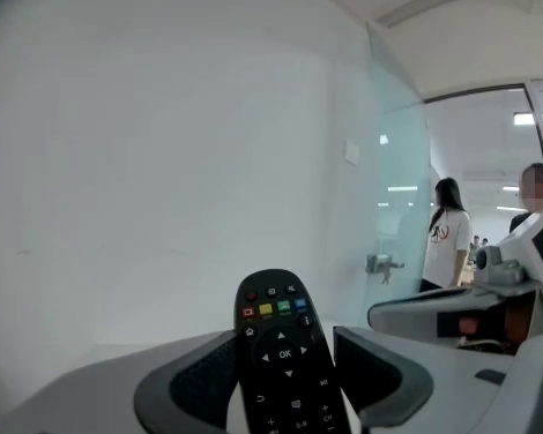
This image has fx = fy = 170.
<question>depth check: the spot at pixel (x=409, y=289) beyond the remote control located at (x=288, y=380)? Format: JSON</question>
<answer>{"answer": true}</answer>
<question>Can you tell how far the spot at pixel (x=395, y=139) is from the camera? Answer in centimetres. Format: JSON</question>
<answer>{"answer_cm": 80.3}</answer>
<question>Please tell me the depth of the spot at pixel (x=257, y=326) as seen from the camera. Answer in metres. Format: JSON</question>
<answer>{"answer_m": 0.097}</answer>
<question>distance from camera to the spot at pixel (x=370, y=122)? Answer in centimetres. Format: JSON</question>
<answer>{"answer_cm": 72.1}</answer>
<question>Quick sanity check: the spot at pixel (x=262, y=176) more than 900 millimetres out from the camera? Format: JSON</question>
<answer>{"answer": false}</answer>
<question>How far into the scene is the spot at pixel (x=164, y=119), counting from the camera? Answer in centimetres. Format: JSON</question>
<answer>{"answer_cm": 38.7}</answer>
